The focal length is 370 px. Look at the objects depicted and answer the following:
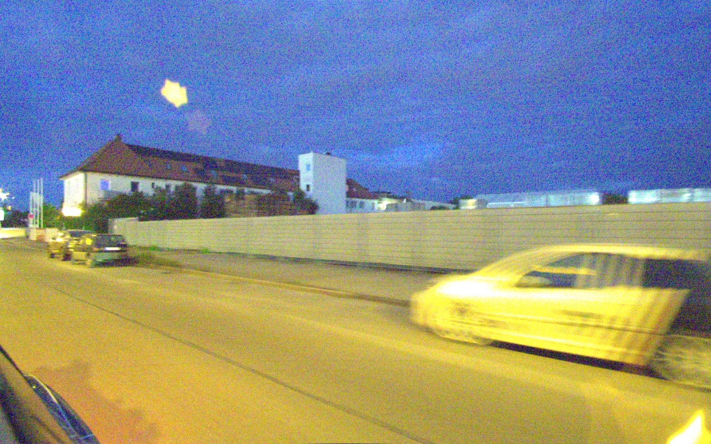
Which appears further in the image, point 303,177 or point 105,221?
point 303,177

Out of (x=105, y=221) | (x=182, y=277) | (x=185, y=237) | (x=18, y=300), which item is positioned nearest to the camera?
(x=18, y=300)

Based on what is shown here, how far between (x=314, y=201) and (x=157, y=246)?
3578 centimetres

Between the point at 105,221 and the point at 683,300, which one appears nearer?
the point at 683,300

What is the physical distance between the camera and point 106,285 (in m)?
10.9

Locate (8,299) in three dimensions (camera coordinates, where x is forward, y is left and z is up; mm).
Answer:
(8296, 7662, -1709)

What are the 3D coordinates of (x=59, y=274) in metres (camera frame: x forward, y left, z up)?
(13.75, 10.82, -1.94)

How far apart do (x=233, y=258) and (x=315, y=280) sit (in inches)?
380

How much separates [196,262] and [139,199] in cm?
2914

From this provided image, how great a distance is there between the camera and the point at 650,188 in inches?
1657

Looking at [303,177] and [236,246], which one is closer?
[236,246]

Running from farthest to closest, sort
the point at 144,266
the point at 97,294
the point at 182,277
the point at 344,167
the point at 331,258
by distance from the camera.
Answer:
1. the point at 344,167
2. the point at 144,266
3. the point at 331,258
4. the point at 182,277
5. the point at 97,294

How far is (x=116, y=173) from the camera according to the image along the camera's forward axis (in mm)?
41863

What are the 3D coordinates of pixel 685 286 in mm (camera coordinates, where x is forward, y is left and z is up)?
(3696, -3355, -645)

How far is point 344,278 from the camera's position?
38.3ft

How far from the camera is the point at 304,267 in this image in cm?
1501

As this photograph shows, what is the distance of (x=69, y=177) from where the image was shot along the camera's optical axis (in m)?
41.9

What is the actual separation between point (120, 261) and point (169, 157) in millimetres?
37027

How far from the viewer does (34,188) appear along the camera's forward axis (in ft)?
153

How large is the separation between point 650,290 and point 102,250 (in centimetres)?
1807

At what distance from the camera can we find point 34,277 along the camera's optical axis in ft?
41.0

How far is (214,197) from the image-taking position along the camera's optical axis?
158ft

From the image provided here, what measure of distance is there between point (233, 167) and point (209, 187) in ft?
30.0
